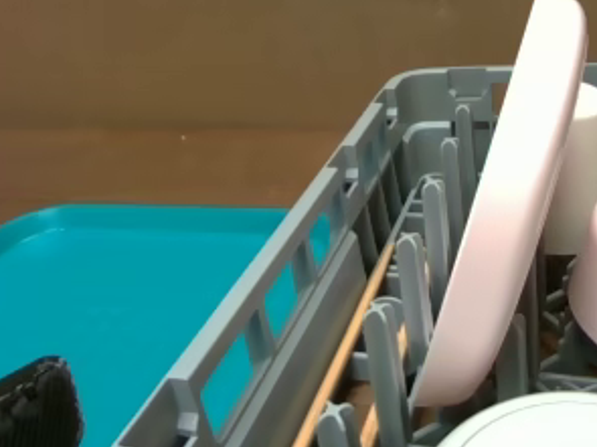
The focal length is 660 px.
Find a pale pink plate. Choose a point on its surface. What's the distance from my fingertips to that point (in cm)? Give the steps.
Where the fingertips would meet: at (387, 394), depth ≈ 9.5 cm
Pale pink plate: at (513, 195), depth ≈ 21.1 cm
Ahead = object depth - fingertip depth = 21.1 - 9.5 = 11.6 cm
Right of the fingertips ≈ 4.0 cm
Down from the fingertips ≈ -2.1 cm
Distance = √(ahead² + right² + down²) = √(11.6² + 4.0² + (-2.1)²) = 12.4 cm
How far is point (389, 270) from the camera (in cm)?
41.2
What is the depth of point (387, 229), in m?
0.445
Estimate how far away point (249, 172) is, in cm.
61.0
